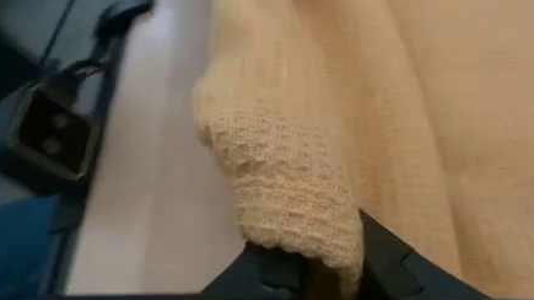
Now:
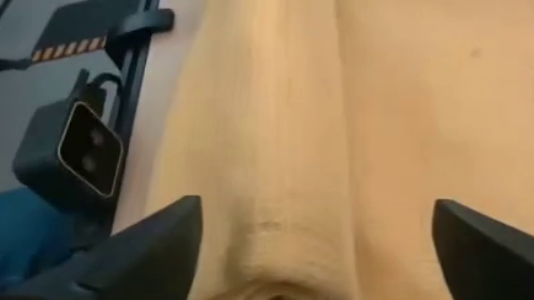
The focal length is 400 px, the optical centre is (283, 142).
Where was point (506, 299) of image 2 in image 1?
on the gripper
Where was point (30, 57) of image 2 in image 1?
hidden
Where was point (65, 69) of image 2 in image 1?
hidden
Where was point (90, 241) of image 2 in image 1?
[68, 223]
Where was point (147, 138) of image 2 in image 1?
[124, 117]
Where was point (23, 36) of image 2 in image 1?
[77, 51]
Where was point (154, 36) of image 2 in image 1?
[135, 17]
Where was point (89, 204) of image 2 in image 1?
[65, 185]
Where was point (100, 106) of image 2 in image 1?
[71, 92]
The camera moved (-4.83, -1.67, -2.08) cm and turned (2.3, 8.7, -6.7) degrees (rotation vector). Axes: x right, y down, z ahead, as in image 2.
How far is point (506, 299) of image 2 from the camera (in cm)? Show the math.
In image 1: it moves with the camera, so can't triangulate
Estimated depth ≈ 7.7 cm
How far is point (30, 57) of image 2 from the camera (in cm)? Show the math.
In image 1: hidden, so can't triangulate
Estimated depth ≈ 180.9 cm
